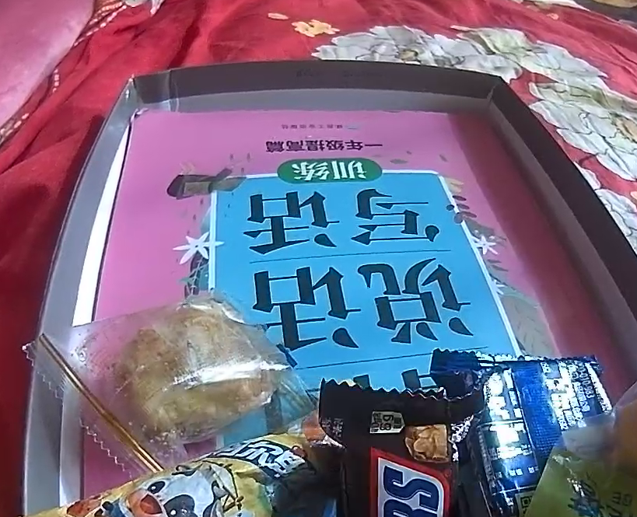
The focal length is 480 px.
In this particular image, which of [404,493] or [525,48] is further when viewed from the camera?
[525,48]

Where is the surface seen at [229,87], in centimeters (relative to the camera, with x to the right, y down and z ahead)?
(-5.4, -10.1, 26.7)

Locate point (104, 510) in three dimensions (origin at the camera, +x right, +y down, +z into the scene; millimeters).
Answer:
(-49, 50, 87)

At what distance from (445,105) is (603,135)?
0.128m

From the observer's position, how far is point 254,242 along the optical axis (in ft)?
0.657

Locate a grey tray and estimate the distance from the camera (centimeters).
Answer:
[55, 274], 15.1 centimeters

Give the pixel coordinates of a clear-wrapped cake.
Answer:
(187, 375)

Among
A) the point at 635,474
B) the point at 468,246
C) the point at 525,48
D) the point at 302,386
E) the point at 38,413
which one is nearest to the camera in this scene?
the point at 635,474

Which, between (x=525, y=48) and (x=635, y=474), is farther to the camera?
(x=525, y=48)

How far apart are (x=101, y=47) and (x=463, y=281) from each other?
331 millimetres

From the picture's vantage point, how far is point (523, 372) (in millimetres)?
137

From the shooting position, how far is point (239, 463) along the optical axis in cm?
10.4

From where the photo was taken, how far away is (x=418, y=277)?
19.2 centimetres

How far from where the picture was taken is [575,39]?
0.496 meters

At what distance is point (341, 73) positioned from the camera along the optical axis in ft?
0.896

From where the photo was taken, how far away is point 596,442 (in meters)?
0.105

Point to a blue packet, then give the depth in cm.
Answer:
[537,421], 12.5 cm

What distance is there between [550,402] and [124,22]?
17.05 inches

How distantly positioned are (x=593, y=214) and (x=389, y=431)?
160 millimetres

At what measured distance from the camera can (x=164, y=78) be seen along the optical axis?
25.5 cm
